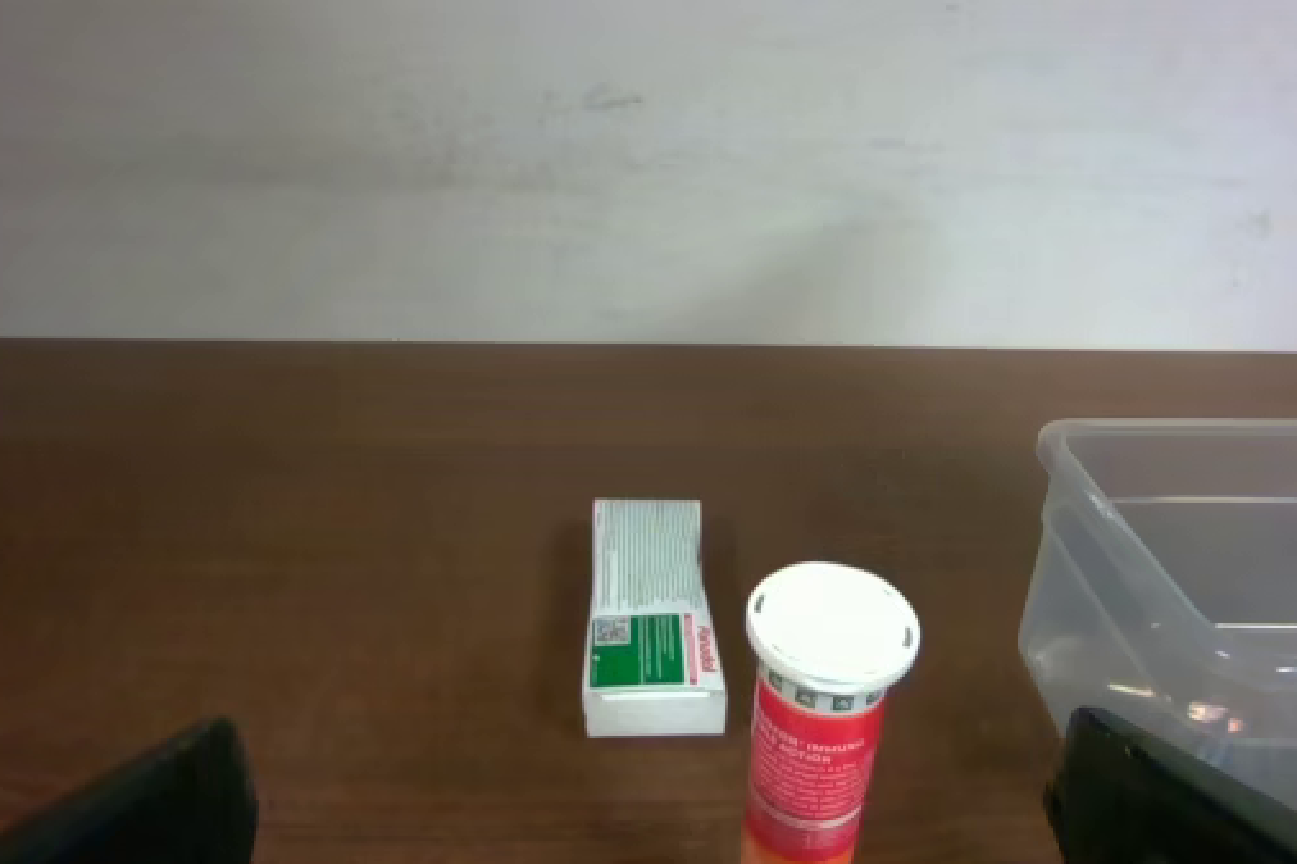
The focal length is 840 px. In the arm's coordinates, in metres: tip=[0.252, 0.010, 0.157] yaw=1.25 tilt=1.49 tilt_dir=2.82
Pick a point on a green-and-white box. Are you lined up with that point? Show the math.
Green-and-white box: pixel (654, 688)
Spot straight below the gripper: below the picture
Gap right in the picture ≈ -0.001 m
Gap up in the picture ≈ 0.148 m
Picture right, in the arm's axes = (cos(yaw), sin(yaw)) = (cos(1.25), sin(1.25)) = (0.315, 0.949)
Picture up, in the arm's axes = (-sin(yaw), cos(yaw)) = (-0.949, 0.315)
Move = gap right · picture right + gap up · picture up = -0.001 · (0.315, 0.949) + 0.148 · (-0.949, 0.315) = (-0.141, 0.046) m
New position = tip + move = (0.252, 0.010) + (-0.141, 0.046) = (0.111, 0.056) m
Distance to move = √((-0.141)² + 0.046²) = 0.148 m
Lined up (within 0.02 m)? 0.148 ≥ 0.02, so no
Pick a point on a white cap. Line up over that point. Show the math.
White cap: pixel (831, 624)
Spot straight below the gripper: below the picture
Gap right in the picture ≈ 0.034 m
Gap up in the picture ≈ 0.059 m
Picture right, in the arm's axes = (cos(yaw), sin(yaw)) = (cos(1.25), sin(1.25)) = (0.315, 0.949)
Picture up, in the arm's axes = (-sin(yaw), cos(yaw)) = (-0.949, 0.315)
Move = gap right · picture right + gap up · picture up = 0.034 · (0.315, 0.949) + 0.059 · (-0.949, 0.315) = (-0.045, 0.051) m
New position = tip + move = (0.252, 0.010) + (-0.045, 0.051) = (0.207, 0.061) m
Distance to move = √((-0.045)² + 0.051²) = 0.068 m
Lined up to begin with (within 0.02 m)? 0.068 ≥ 0.02, so no
